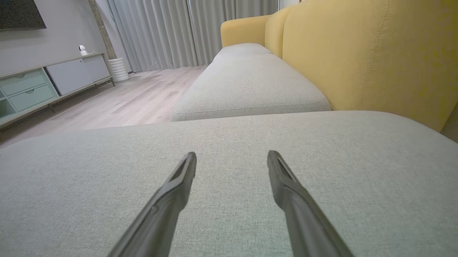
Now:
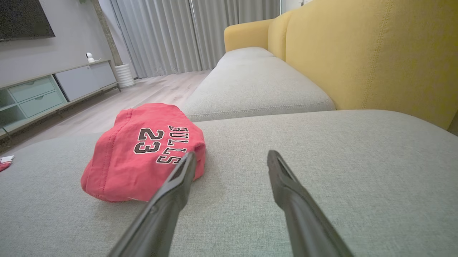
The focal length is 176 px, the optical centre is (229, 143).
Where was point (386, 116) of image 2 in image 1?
[382, 118]
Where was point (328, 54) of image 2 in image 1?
[325, 53]
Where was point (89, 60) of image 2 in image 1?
[82, 53]
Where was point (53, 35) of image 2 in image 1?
[44, 27]
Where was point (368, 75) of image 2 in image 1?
[364, 75]
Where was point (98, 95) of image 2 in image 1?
[91, 89]
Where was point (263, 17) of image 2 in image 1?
[261, 12]
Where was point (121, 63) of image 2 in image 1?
[115, 56]
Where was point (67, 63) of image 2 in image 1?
[58, 55]
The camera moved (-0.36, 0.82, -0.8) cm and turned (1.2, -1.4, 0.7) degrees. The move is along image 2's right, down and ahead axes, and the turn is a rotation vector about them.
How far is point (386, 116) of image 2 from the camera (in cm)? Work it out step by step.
In image 1: (382, 118)
Lens distortion: too large to triangulate
Depth ≈ 35.5 cm
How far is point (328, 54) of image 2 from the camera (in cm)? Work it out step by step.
In image 1: (325, 53)
Lens distortion: small
With the camera's turn undone = (325, 53) rotated by (-1.2, 1.4, -0.7) degrees = (329, 55)
Disparity in x = 329 - 328 = 1 px, too small to triangulate
Depth ≈ 63.6 cm
